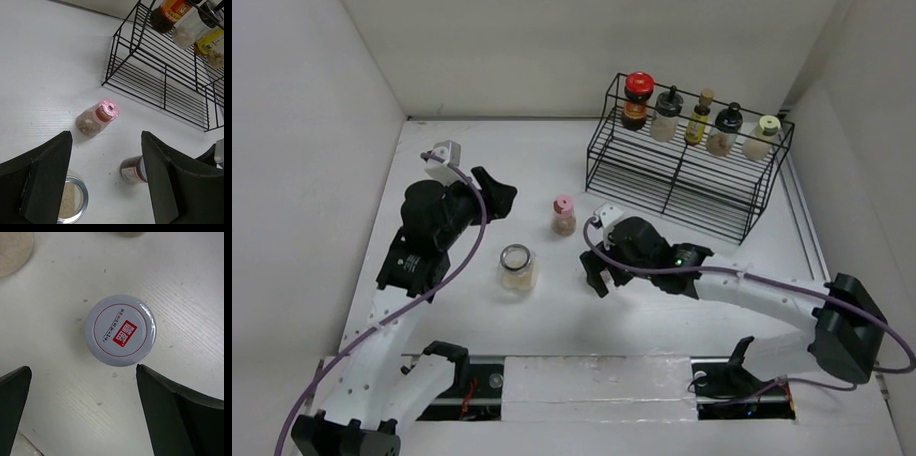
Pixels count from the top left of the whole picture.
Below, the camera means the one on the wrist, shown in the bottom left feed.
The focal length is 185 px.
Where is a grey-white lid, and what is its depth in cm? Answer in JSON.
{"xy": [119, 330], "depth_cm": 15.4}
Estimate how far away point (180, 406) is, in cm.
7.8
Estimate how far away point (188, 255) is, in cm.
23.2
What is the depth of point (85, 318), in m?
0.251
